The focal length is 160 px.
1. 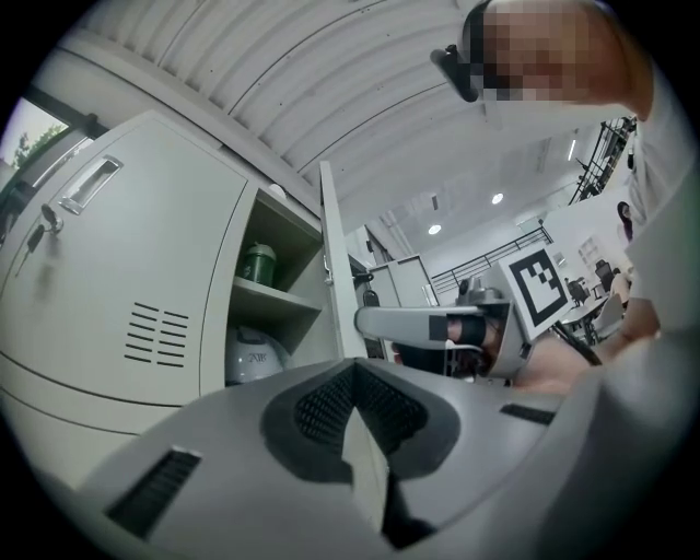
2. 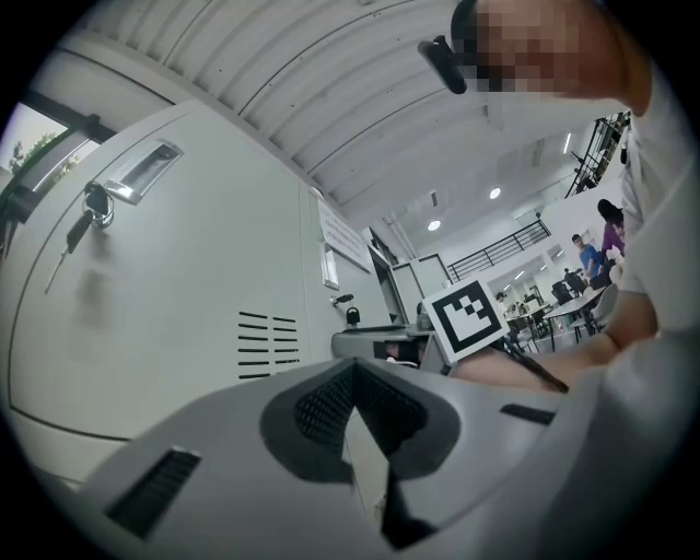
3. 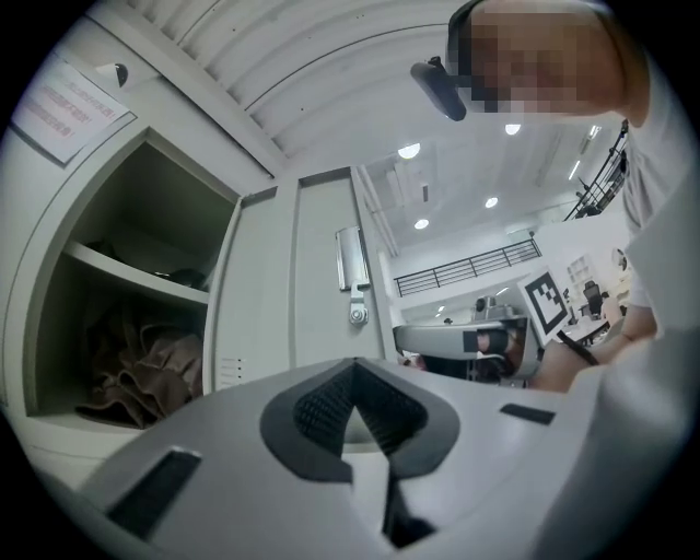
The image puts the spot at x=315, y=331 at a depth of 18.8cm.
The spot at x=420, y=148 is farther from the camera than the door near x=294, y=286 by 263.5cm.
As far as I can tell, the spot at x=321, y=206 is 26.4cm from the camera.
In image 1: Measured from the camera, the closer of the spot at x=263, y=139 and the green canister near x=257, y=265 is the green canister near x=257, y=265.
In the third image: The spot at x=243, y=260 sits 24.7cm from the camera.
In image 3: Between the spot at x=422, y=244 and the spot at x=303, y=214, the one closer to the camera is the spot at x=303, y=214.
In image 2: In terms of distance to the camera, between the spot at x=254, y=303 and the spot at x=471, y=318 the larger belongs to the spot at x=254, y=303.
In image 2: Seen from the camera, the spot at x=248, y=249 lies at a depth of 16.4cm.
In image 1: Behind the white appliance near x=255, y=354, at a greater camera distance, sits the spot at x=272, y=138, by 59.9cm.
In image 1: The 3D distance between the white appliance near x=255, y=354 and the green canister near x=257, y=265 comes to 21.2cm.
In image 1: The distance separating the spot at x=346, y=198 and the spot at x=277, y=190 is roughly 125.4cm.
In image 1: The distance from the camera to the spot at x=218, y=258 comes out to 20.1cm.
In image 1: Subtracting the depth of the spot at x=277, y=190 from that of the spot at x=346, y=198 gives 111.0cm.
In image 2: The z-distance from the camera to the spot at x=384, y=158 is 123.4cm.
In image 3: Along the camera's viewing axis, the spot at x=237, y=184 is 76.0cm out.
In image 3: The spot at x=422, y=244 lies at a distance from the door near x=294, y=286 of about 634.8cm.
